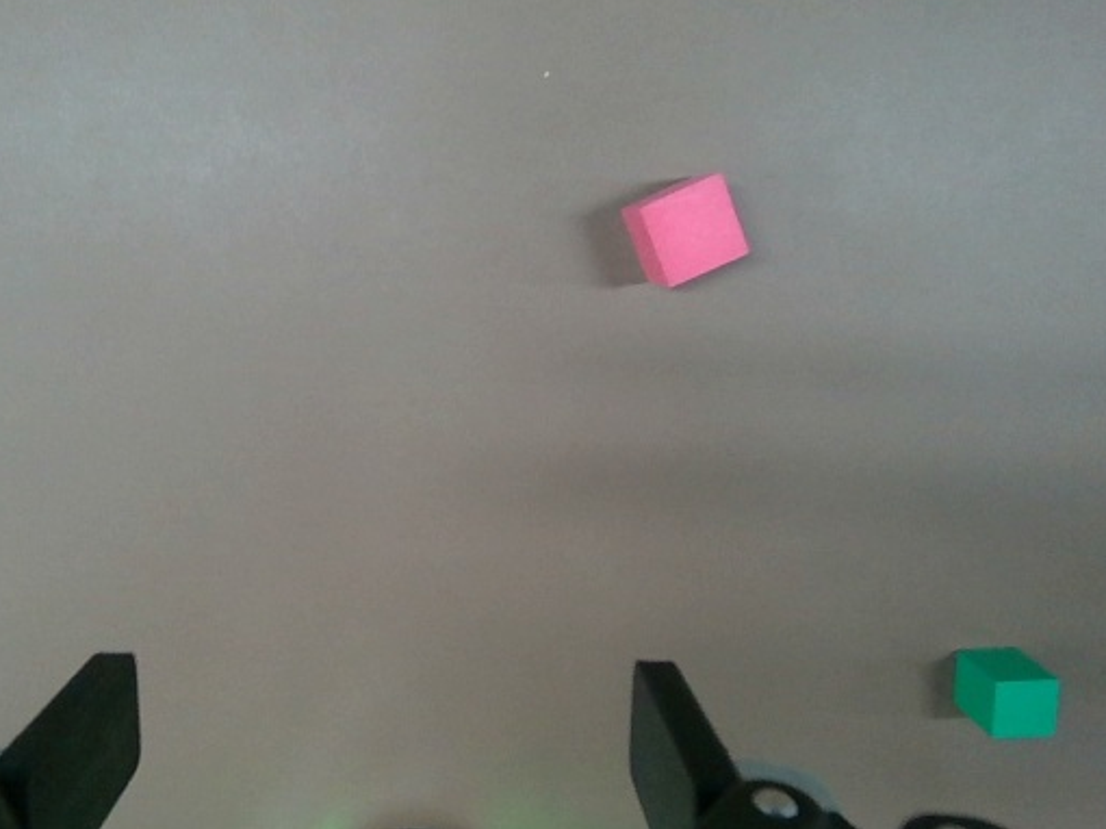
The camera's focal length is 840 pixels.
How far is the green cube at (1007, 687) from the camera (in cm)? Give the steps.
True size: about 6.8 cm
Edges: (1007, 649), (1007, 736)
Size in pixels = 736 - 649 = 87 px
Depth = focal length * true size / size in pixels = 840 * 6.8 / 87 = 65.7 cm
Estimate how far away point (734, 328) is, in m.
0.644
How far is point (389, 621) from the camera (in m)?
0.693
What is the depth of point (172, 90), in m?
0.611
